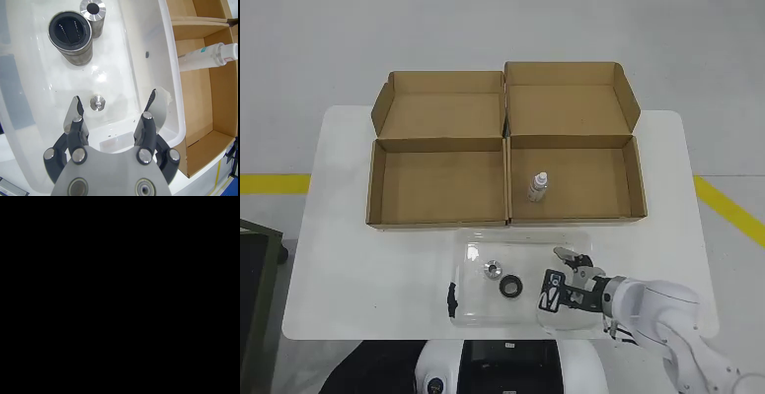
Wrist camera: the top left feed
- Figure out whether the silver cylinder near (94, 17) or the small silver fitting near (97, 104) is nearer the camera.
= silver cylinder
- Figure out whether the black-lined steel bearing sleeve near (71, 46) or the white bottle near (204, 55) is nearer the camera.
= black-lined steel bearing sleeve
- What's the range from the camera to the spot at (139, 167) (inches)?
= 2.1
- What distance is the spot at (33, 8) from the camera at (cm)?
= 14.6
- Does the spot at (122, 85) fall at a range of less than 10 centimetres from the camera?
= No
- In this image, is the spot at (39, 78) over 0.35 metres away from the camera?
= No
